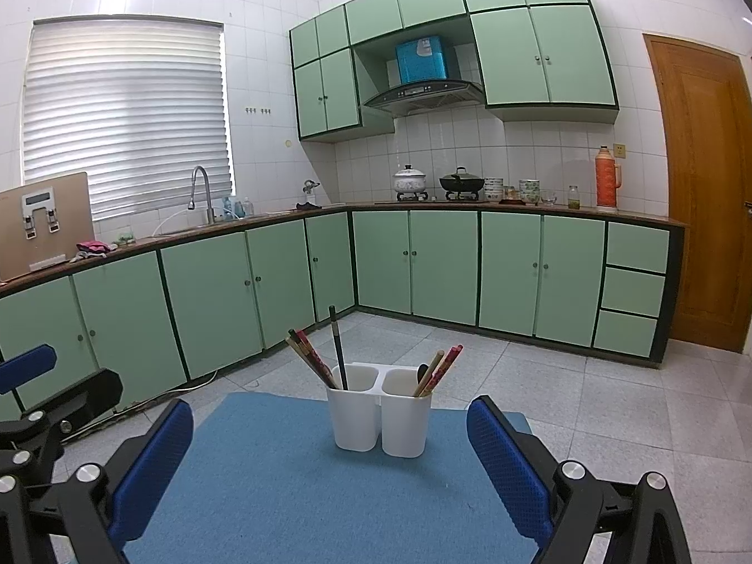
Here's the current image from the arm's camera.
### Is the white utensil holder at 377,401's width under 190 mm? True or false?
True.

